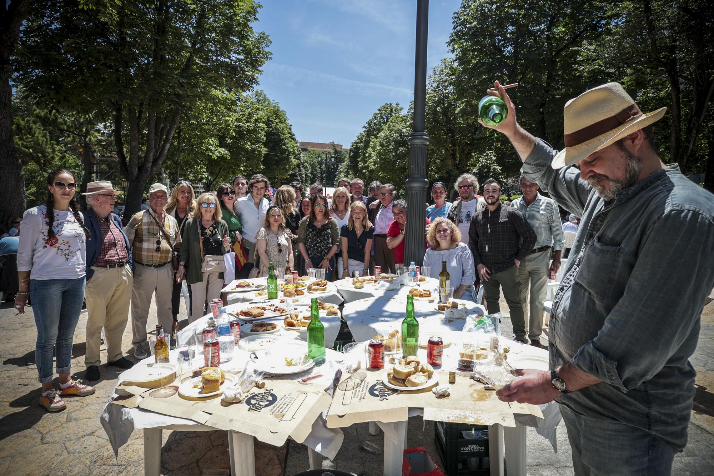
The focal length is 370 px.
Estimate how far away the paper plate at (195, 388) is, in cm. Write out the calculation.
Edge pixels: (178, 389), (236, 382)
Real size ≈ 33.5 cm
Size in pixels = √((236 − 178)² + (389 − 382)²) = 58 px
Distance = focal length × real size ÷ size in pixels = 370 × 33.5 ÷ 58 = 213.7 cm
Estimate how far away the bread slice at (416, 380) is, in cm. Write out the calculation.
Edge pixels: (405, 381), (427, 378)
Real size ≈ 12.9 cm
Size in pixels = √((427 − 405)² + (381 − 378)²) = 22 px
Distance = focal length × real size ÷ size in pixels = 370 × 12.9 ÷ 22 = 217.0 cm
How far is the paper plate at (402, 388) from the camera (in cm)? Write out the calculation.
Edge pixels: (381, 381), (439, 380)
Real size ≈ 32.3 cm
Size in pixels = √((439 − 381)² + (381 − 380)²) = 58 px
Distance = focal length × real size ÷ size in pixels = 370 × 32.3 ÷ 58 = 206.1 cm
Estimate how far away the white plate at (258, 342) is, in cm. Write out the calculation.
Edge pixels: (238, 342), (277, 337)
Real size ≈ 29.1 cm
Size in pixels = √((277 − 238)² + (342 − 337)²) = 39 px
Distance = focal length × real size ÷ size in pixels = 370 × 29.1 ÷ 39 = 276.1 cm
